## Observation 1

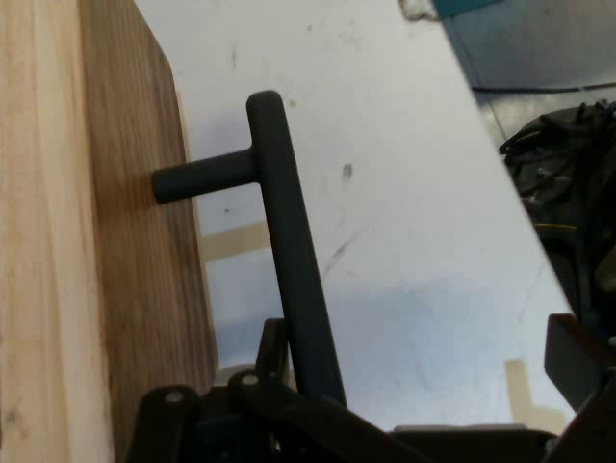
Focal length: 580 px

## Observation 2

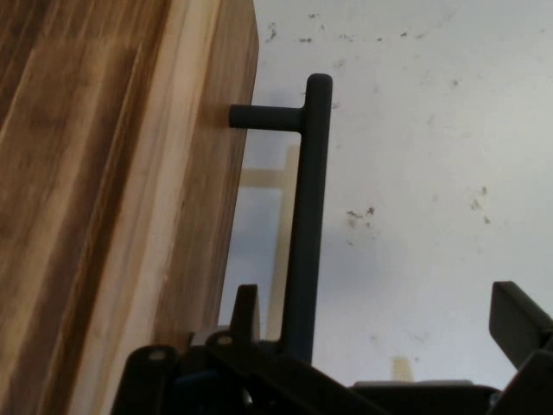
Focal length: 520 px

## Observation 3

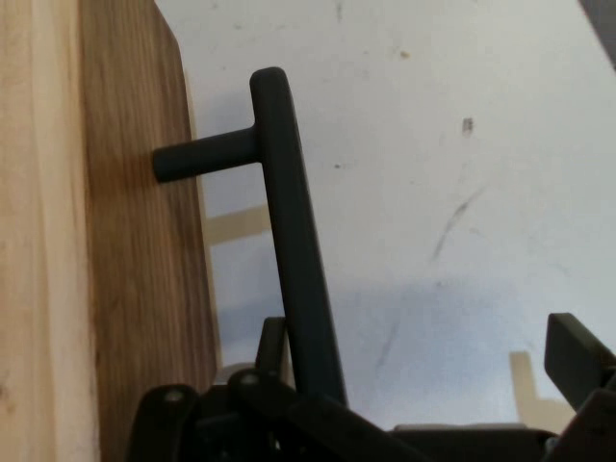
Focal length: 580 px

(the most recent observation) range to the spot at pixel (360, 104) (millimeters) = 288
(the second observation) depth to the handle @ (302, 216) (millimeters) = 257
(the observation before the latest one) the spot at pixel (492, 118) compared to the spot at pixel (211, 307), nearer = spot at pixel (211, 307)
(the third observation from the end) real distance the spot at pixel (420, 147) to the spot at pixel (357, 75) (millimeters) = 54
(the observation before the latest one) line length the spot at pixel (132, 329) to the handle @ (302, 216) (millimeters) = 102
